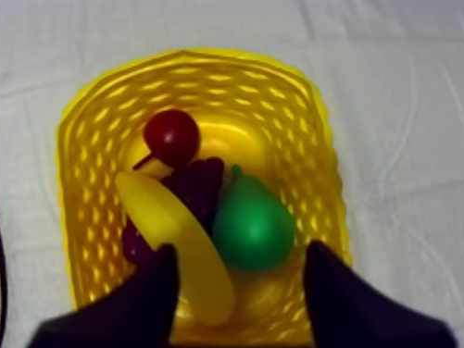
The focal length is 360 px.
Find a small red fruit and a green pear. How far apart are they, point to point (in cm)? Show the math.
Small red fruit: at (172, 136), depth ~ 27.4 cm
Green pear: at (252, 227), depth ~ 25.9 cm
Gap in the image plane ~ 9.2 cm
Depth gap = 27.4 - 25.9 = 1.5 cm
Total distance = sqrt(gap in the image plane**2 + depth gap**2) = sqrt(9.2**2 + 1.5**2) = 9.3 cm
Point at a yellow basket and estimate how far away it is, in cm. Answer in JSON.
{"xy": [82, 139], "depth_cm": 22.9}
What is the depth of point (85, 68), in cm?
31.3
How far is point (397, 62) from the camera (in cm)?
35.2
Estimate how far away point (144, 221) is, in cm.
21.9
